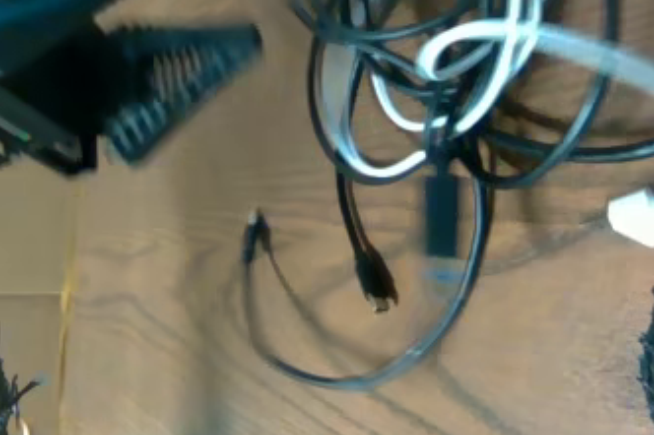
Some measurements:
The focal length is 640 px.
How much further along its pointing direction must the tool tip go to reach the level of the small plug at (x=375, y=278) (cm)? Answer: 16.2 cm.
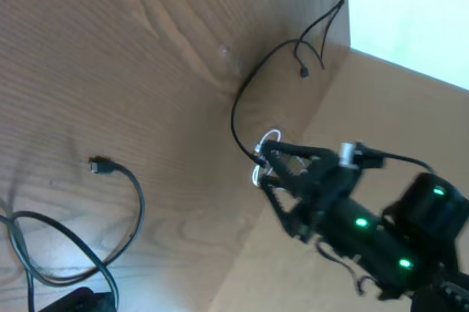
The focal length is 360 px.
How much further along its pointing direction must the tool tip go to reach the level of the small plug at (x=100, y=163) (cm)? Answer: 23.4 cm.
